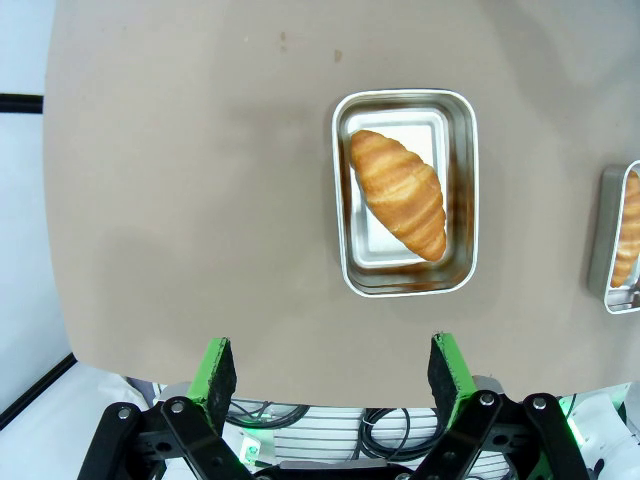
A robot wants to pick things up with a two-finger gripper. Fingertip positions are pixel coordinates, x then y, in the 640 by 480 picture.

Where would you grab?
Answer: [[326, 213], [354, 210]]

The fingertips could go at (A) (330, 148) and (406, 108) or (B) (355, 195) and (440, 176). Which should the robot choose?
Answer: B

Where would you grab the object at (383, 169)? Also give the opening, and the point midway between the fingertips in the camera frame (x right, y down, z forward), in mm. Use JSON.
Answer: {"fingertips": [[359, 211], [445, 179]], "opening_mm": 90, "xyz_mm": [79, -48, 339]}

